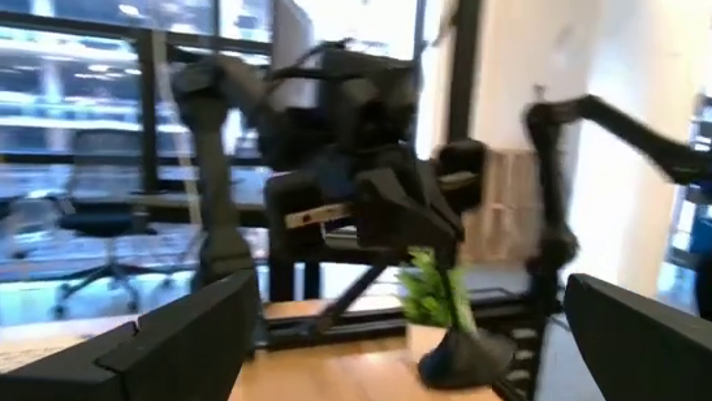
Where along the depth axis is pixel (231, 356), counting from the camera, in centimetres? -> 9.2cm
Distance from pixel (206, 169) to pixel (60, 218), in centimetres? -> 252.1cm
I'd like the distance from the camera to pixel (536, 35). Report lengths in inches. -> 126.6in
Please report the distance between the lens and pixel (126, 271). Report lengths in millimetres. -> 2790mm
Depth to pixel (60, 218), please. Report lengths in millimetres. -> 2574mm
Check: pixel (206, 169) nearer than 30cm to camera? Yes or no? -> No
